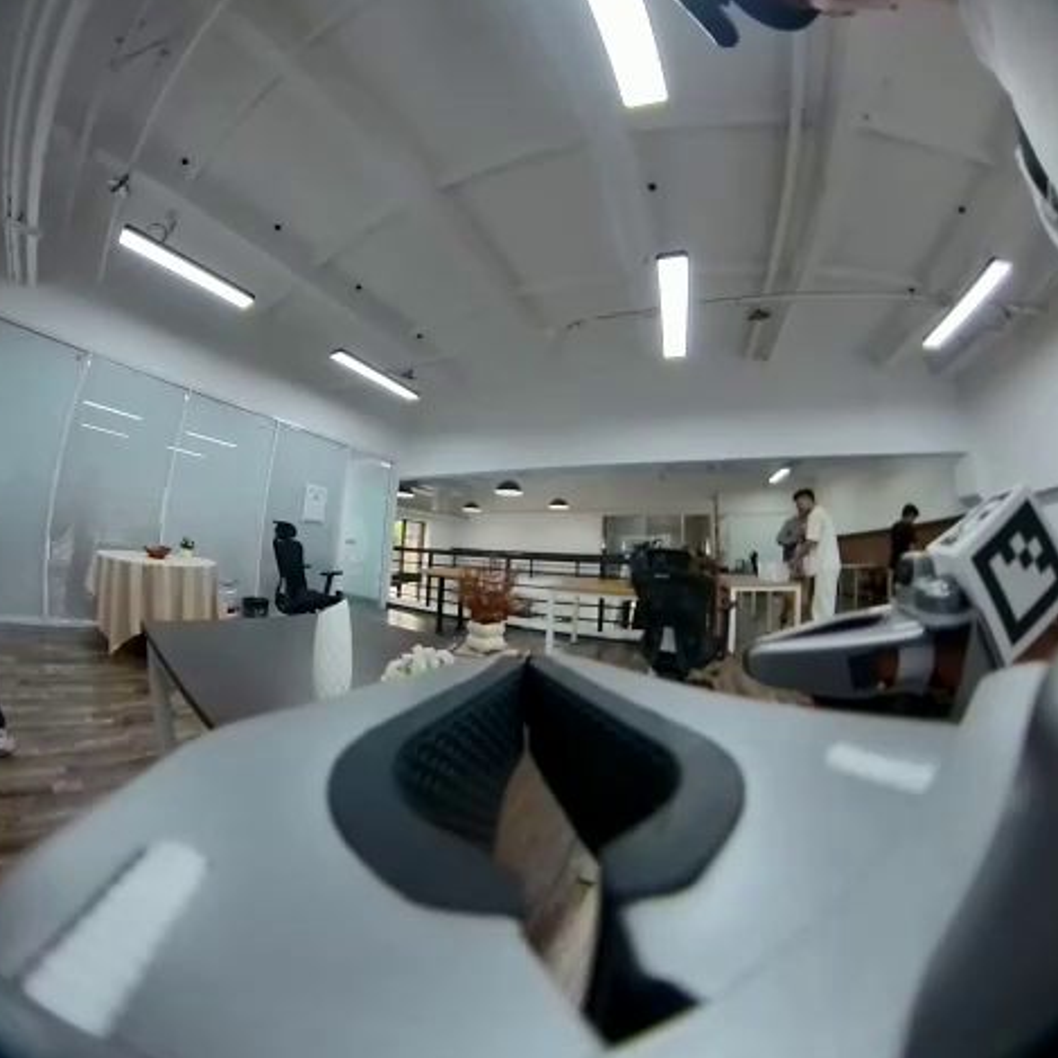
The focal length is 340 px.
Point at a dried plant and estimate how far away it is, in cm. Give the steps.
Pixel: (486, 589)
Endpoints: (488, 562), (488, 623)
Span in pixels = 623 - 562 = 61 px
Actual span ≈ 16.9 cm
Depth = focal length · actual span / span in pixels = 340 · 16.9 / 61 = 94.2 cm
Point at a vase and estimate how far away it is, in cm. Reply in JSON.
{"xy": [486, 637], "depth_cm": 87.9}
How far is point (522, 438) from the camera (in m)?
4.572
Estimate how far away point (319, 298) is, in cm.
317.6
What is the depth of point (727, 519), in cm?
481.5
